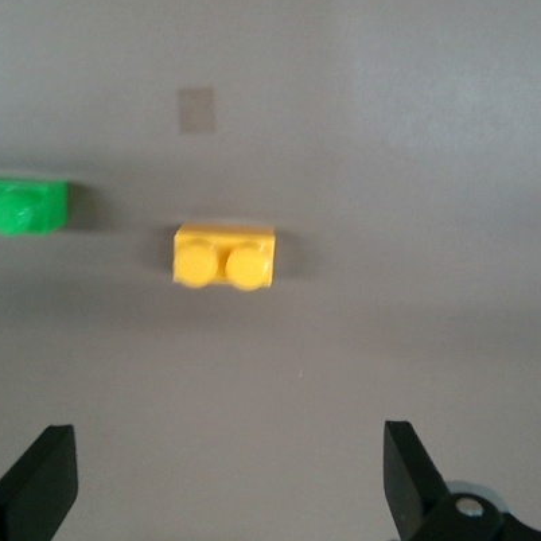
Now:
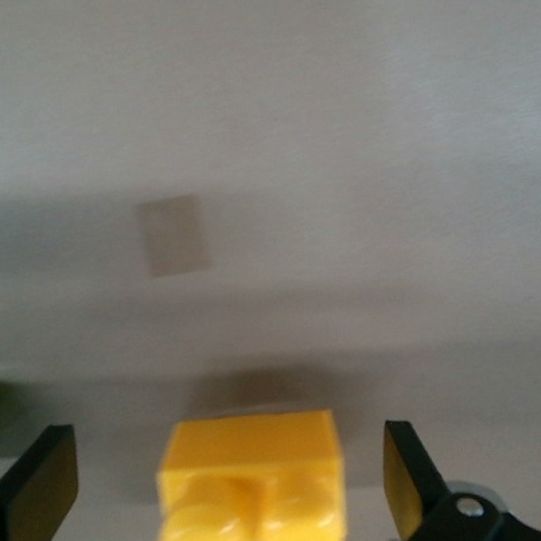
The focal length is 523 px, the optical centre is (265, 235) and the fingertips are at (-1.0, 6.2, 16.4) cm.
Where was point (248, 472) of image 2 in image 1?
[224, 240]
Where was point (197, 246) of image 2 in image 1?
[210, 119]
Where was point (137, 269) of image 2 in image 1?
[173, 128]
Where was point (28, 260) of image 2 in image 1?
[108, 114]
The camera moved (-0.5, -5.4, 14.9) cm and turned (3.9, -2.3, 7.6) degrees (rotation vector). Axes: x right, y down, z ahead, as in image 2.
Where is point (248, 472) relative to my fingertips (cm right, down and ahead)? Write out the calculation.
Same point in image 1: (224, 240)
Lens distortion: small
Without the rotation = (224, 240) rotated by (-3.9, 2.3, -7.6) degrees = (248, 280)
Parallax in y = 280 - 472 = -192 px
Pixels from centre = 280 - 235 = 45 px
Depth = (focal length * move down - pixels from centre * move ahead) / parallax = (523 * (-5.4) - 45 * 14.9) / (-192) = (-2824.2 - 670.5) / (-192) = -3494.7 / (-192) = 18.2 cm
Right of the camera = (x - centre x) * depth / focal length = (248 - 265) * 18.2 / 523 = -0.6 cm
Down from the camera = (y - centre y) * depth / focal length = (472 - 235) * 18.2 / 523 = 8.2 cm
From the fingertips = (right, down, depth) - fingertips = (-0.6, 8.2, 18.2) - (-1.0, 6.2, 16.4) = (0.4, 2.0, 1.8) cm
Would the fingertips close on that exact spot? no
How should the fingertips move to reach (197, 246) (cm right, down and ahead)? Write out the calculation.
Same point in image 1: (210, 119)
Lens distortion: small
Without the rotation = (210, 119) rotated by (-3.9, 2.3, -7.6) degrees = (219, 163)
Parallax in y = 163 - 246 = -83 px
Pixels from centre = 163 - 235 = -72 px
Depth = (focal length * move down - pixels from centre * move ahead) / parallax = (523 * (-5.4) - (-72) * 14.9) / (-83) = (-2824.2 - (-1072.8)) / (-83) = -1751.4 / (-83) = 21.1 cm
Right of the camera = (x - centre x) * depth / focal length = (197 - 265) * 21.1 / 523 = -2.7 cm
Down from the camera = (y - centre y) * depth / focal length = (246 - 235) * 21.1 / 523 = 0.4 cm
From the fingertips = (right, down, depth) - fingertips = (-2.7, 0.4, 21.1) - (-1.0, 6.2, 16.4) = (-1.7, -5.8, 4.7) cm
Would the fingertips close on that exact spot? no
